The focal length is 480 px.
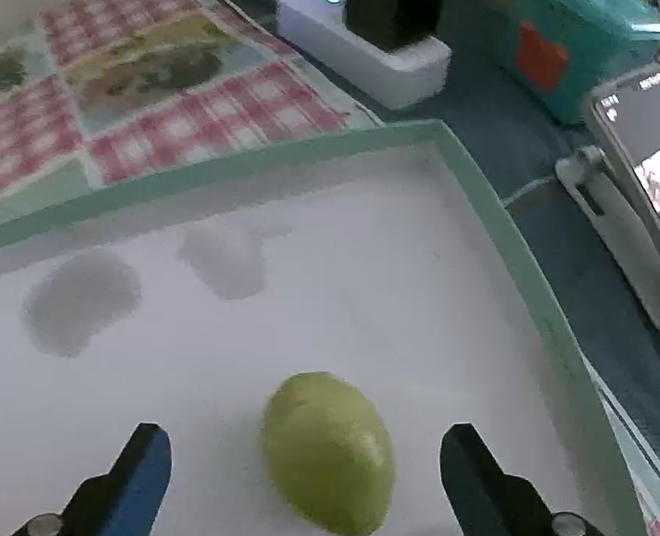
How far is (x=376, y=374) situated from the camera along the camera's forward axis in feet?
0.573

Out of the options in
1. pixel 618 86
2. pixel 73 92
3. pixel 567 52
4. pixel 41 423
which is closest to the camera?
pixel 41 423

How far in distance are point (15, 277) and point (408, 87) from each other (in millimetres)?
226

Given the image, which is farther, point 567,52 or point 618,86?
point 567,52

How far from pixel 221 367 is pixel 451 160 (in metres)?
0.136

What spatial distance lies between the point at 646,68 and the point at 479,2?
0.206 meters

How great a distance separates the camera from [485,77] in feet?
0.927

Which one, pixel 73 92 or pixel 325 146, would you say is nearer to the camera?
pixel 325 146

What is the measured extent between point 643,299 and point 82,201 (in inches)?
10.22

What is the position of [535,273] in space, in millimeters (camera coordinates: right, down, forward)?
(81, 1, 176)

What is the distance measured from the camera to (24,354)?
172 millimetres

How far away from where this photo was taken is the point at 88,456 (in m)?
0.153

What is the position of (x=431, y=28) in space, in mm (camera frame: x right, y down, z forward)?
(59, -137, 244)

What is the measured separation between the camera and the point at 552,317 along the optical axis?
0.170 metres

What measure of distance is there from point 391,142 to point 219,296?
0.101 m

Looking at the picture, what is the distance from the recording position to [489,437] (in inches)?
6.37

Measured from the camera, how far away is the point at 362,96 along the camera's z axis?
0.868 feet

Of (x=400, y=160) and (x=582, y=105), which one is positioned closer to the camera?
(x=582, y=105)

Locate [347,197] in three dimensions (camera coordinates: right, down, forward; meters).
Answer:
(0.008, -0.033, 0.218)

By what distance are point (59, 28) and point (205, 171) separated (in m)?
0.273

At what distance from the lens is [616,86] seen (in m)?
0.178

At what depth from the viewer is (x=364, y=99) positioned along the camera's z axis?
0.861ft

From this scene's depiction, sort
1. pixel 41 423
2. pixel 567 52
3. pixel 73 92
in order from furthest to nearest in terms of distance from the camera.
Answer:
pixel 73 92, pixel 567 52, pixel 41 423
